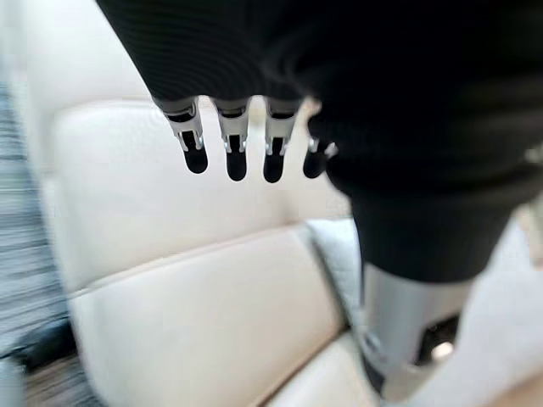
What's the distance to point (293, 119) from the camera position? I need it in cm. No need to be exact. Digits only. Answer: 15
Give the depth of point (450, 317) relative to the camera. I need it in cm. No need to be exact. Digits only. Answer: 6
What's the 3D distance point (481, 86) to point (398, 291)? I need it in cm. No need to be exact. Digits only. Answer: 4
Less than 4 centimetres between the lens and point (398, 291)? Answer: No
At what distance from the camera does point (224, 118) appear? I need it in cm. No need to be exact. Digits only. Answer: 15
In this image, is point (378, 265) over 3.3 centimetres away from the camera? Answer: Yes
